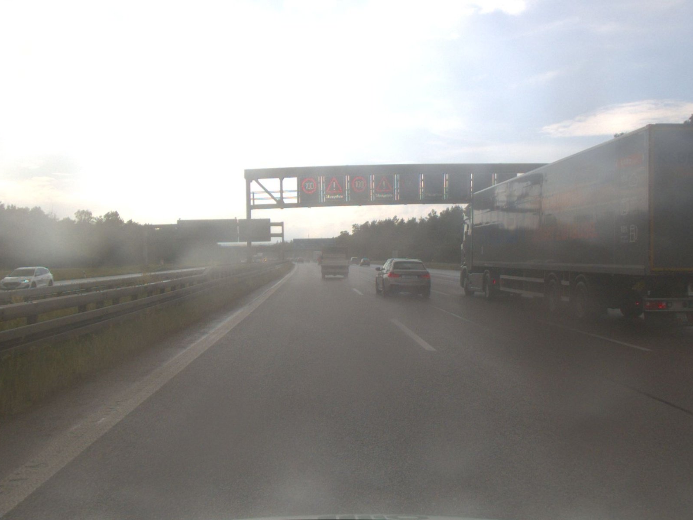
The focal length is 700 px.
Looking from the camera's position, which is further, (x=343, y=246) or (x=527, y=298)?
(x=343, y=246)

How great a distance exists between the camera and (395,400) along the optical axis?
744 centimetres

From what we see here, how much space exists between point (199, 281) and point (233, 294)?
3.05m

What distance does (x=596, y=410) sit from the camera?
7.19 m

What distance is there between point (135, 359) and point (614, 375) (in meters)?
6.80

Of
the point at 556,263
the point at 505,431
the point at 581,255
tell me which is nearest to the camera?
the point at 505,431

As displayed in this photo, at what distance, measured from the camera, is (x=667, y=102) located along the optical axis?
12.7m

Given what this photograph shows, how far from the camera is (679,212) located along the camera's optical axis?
1134 cm

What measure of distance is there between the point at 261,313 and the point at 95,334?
26.5ft

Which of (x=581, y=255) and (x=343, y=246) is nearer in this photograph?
(x=581, y=255)

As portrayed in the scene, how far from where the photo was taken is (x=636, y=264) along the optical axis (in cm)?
1431

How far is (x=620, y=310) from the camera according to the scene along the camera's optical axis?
13026 mm

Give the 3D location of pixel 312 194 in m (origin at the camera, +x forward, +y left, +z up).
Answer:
(53.23, 2.63, 4.73)

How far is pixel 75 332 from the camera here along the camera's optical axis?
9.55 metres

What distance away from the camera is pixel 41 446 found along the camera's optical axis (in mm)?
5383

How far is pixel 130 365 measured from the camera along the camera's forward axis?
393 inches

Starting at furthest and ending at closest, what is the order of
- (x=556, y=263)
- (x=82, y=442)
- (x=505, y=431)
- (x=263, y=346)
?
(x=556, y=263) → (x=263, y=346) → (x=505, y=431) → (x=82, y=442)

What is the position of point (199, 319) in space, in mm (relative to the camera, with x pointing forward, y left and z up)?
(16789, 3555, -1370)

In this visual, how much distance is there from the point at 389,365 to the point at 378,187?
145ft

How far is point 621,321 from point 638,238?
1.49m

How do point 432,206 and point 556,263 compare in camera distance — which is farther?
point 432,206

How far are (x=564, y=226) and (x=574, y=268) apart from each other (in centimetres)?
119

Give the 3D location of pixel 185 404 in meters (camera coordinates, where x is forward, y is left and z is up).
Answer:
(7.22, 1.67, -1.43)
